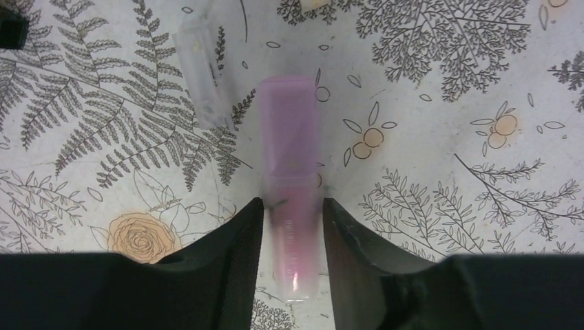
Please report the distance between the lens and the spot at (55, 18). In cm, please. 12.2 cm from the camera.
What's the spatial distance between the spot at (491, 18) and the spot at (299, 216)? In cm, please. approx 11.8 cm
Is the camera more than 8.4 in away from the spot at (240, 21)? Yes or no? No.
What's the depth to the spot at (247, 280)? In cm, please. Estimated at 10.1 cm.
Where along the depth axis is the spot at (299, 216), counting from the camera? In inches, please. 5.7 in or so.
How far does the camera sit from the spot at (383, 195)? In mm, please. Estimated at 150 mm.
